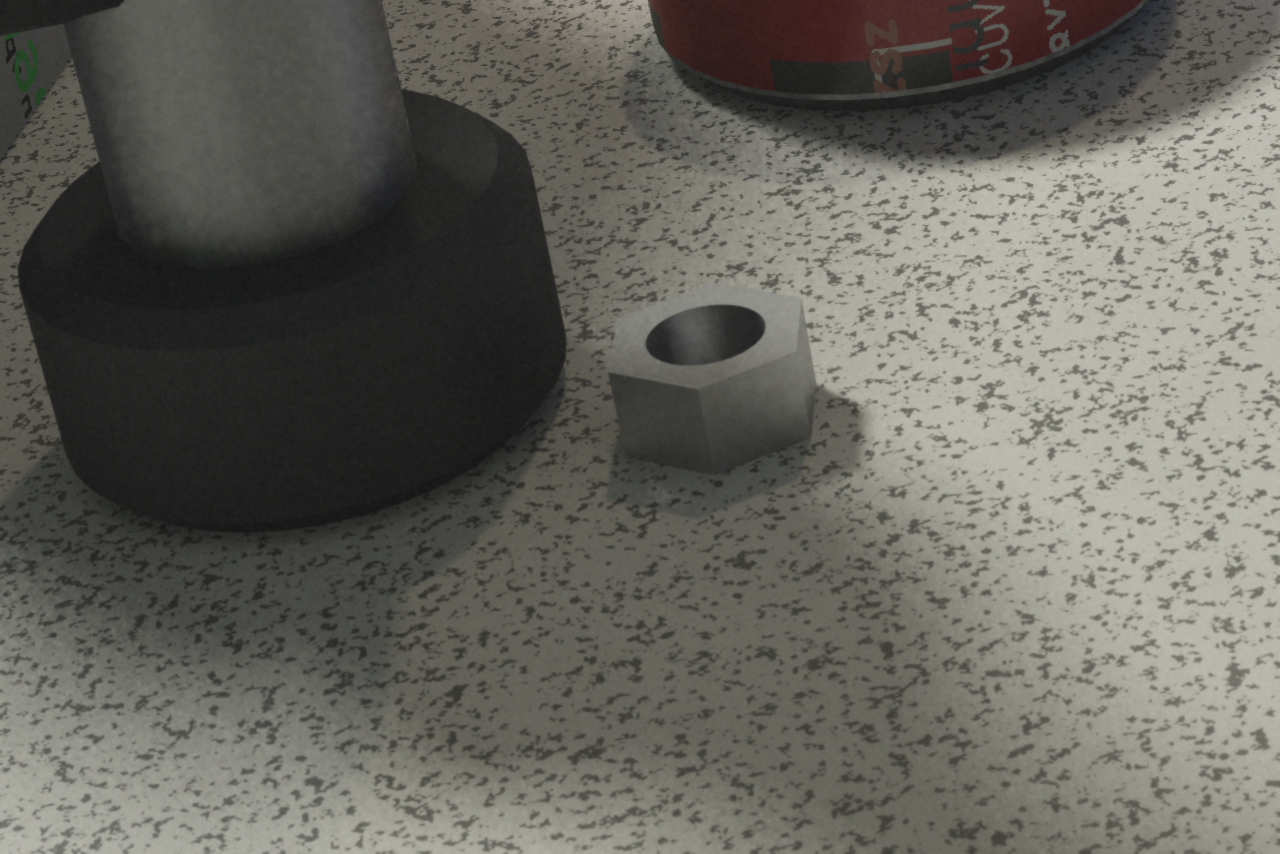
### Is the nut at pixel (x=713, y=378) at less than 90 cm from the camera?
Yes.

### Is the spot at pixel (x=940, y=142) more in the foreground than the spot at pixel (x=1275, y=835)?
No.

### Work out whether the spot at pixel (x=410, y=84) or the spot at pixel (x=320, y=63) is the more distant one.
The spot at pixel (x=410, y=84).

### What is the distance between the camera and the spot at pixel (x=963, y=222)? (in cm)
61.0 cm.

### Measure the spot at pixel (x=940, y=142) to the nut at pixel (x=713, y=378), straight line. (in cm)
9.4 cm.

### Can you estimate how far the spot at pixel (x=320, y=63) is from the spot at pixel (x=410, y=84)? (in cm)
13.5 cm.

